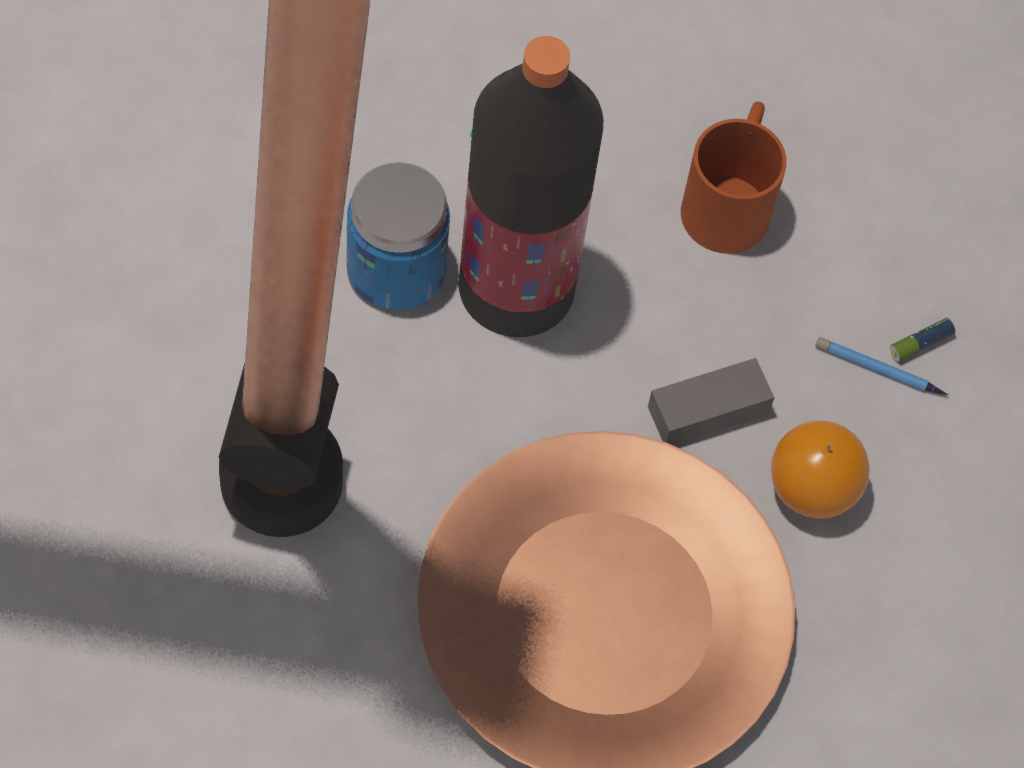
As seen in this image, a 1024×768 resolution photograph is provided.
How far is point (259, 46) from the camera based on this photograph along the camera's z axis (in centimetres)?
207.3

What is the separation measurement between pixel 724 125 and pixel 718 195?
0.06 metres

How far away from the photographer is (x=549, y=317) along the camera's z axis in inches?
77.07

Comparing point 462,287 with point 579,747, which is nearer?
point 579,747

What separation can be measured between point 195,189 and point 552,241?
317 mm

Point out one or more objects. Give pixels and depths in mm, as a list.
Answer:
- plate (606, 605): 1877 mm
- jar (397, 236): 1890 mm

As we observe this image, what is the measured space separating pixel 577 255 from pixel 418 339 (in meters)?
0.14

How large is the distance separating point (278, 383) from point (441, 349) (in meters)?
0.28

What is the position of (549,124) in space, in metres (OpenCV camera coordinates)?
(0.025, -0.170, 1.742)

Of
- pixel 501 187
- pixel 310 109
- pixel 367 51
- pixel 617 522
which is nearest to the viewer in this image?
pixel 310 109

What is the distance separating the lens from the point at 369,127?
204.6 cm

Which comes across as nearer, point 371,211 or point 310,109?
point 310,109

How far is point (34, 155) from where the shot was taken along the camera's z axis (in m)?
2.02

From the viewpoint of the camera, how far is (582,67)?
2.08m

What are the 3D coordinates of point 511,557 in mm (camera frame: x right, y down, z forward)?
(0, 123, 1889)

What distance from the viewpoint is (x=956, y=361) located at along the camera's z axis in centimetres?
198.6

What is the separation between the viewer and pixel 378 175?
75.24 inches

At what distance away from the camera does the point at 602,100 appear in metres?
2.07
